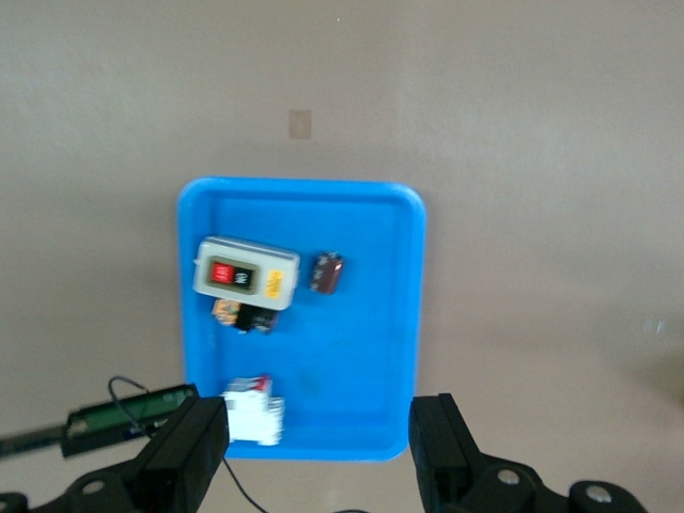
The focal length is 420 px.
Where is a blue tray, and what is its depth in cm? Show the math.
Pixel: (395, 320)
Edge pixels: (293, 458), (302, 180)
Size in the image = sqrt((302 - 293)^2 + (458 - 180)^2) = 278 px
Actual size: about 32.9 cm
Depth = focal length * actual size / size in the image = 420 * 32.9 / 278 = 49.7 cm
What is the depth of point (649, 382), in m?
0.508
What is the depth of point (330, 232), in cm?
46.8
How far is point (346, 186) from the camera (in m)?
0.436
